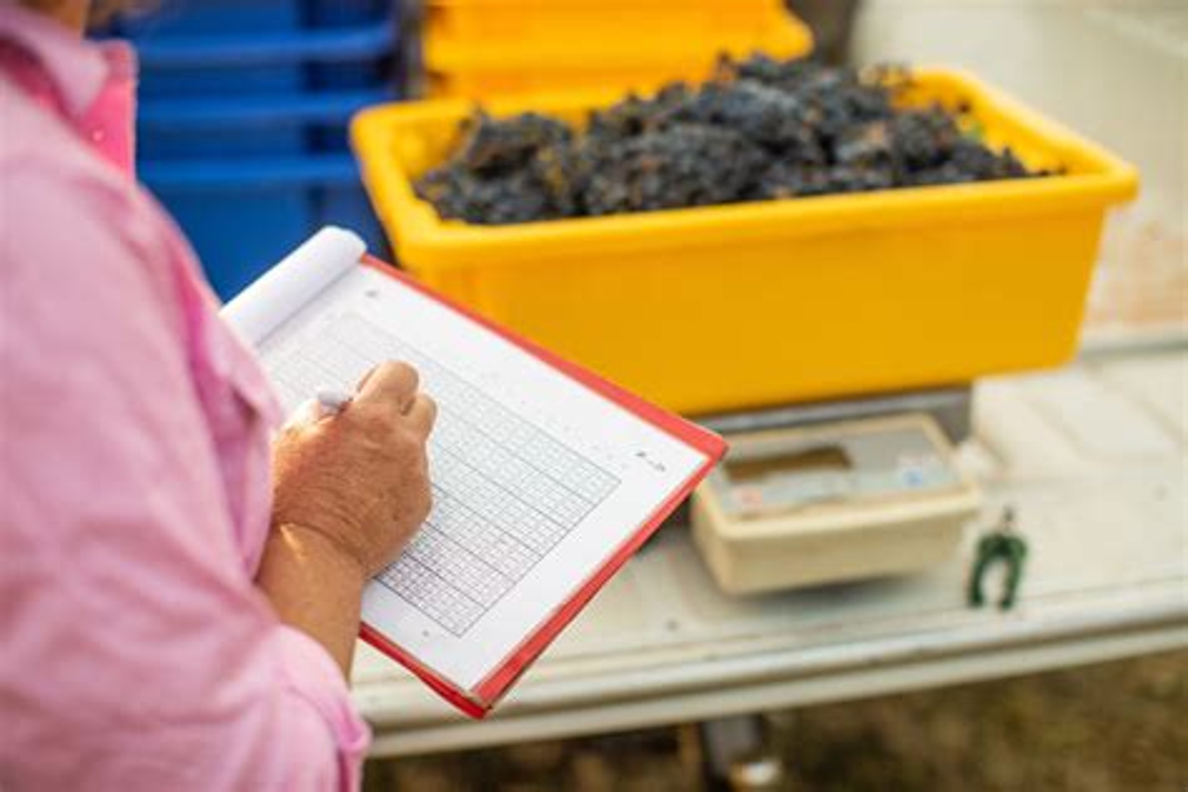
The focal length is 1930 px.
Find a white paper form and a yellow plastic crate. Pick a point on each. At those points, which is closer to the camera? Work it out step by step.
White paper form: pixel (484, 472), depth ~ 118.9 cm
Yellow plastic crate: pixel (773, 266), depth ~ 147.6 cm
Depths: 118.9 < 147.6
Closer: white paper form
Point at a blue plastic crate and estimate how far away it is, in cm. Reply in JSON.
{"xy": [266, 61], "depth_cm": 199.2}
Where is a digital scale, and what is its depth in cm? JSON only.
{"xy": [833, 505], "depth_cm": 148.4}
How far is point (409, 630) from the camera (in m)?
1.117
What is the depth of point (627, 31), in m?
2.017
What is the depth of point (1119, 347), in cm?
186.9
